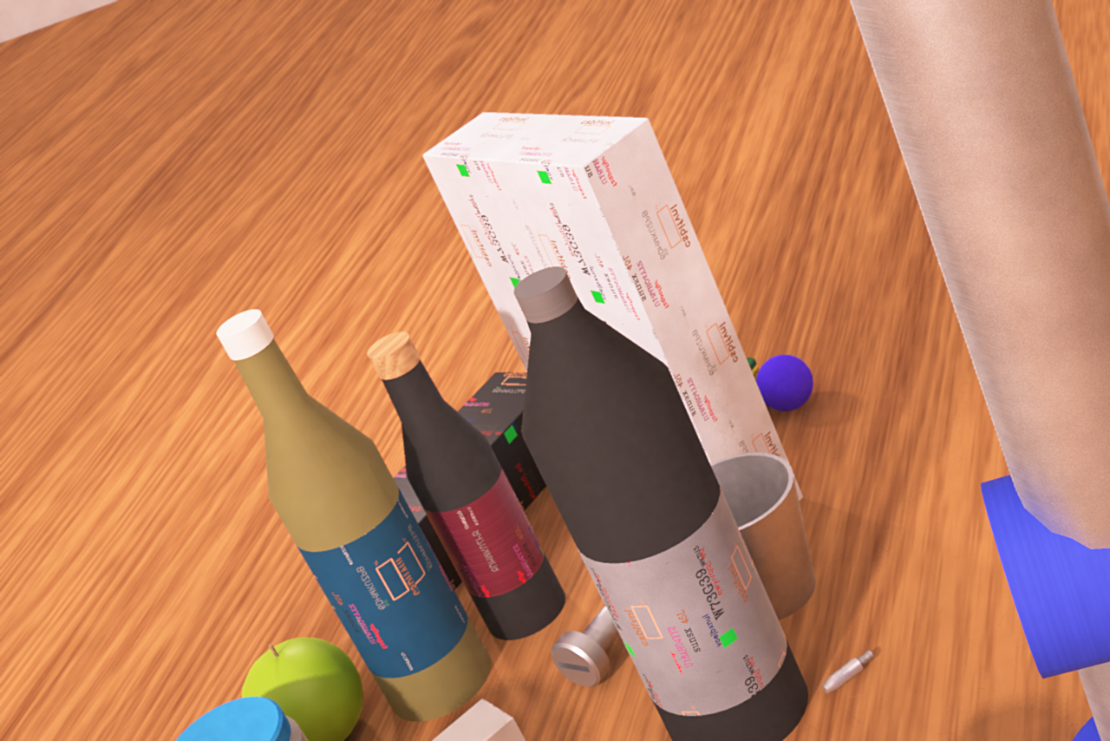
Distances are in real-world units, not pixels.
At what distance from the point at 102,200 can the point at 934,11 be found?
7.017ft

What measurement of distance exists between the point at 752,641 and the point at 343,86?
177.1 centimetres

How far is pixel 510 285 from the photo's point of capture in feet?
3.923

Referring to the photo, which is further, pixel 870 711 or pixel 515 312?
pixel 515 312

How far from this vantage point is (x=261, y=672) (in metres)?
1.142

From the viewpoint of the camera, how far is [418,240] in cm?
191.4

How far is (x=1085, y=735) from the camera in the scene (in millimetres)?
860

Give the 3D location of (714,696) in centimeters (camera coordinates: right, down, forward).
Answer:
(9.1, 18.5, 97.3)

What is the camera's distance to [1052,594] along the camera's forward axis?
729 millimetres

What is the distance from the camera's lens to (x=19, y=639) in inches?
58.53

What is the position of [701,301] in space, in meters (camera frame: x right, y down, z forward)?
(0.096, -0.045, 1.111)

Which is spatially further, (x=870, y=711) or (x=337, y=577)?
(x=337, y=577)

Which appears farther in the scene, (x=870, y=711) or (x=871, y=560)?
(x=871, y=560)

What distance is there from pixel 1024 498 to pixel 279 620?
2.442ft

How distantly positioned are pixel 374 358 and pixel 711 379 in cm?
22.2

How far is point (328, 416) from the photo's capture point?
3.540 feet

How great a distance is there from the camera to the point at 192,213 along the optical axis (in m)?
2.344
